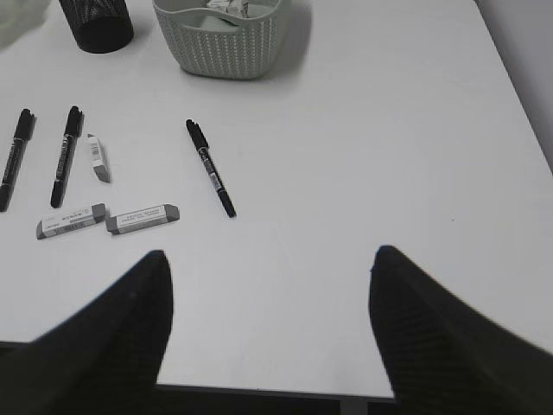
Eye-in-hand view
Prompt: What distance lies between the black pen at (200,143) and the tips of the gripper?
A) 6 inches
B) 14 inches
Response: B

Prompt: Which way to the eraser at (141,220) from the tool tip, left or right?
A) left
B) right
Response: A

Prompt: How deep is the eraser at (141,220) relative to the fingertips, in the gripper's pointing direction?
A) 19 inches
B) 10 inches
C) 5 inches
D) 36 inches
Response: B

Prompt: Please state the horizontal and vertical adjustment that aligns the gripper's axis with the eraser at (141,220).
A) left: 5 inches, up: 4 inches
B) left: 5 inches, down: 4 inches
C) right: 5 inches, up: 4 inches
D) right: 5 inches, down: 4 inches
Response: B

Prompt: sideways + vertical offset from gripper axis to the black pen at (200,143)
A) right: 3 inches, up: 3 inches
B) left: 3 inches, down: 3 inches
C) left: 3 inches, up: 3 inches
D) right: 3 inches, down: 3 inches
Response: B

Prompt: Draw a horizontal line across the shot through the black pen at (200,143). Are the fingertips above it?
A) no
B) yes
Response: A

